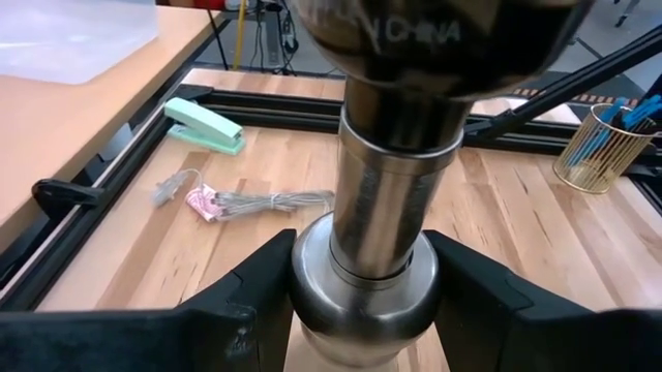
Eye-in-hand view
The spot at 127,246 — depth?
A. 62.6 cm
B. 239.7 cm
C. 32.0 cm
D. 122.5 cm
C
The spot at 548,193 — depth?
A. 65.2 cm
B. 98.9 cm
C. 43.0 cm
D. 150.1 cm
C
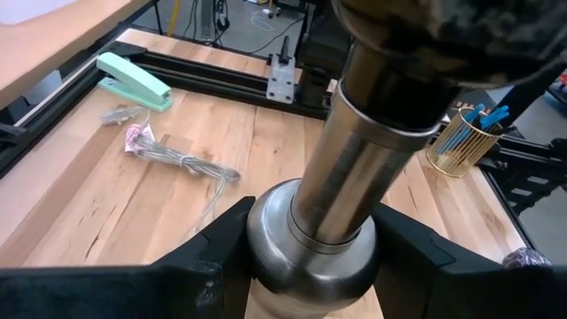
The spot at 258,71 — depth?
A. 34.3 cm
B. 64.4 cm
B
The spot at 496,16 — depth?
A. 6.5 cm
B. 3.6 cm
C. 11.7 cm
B
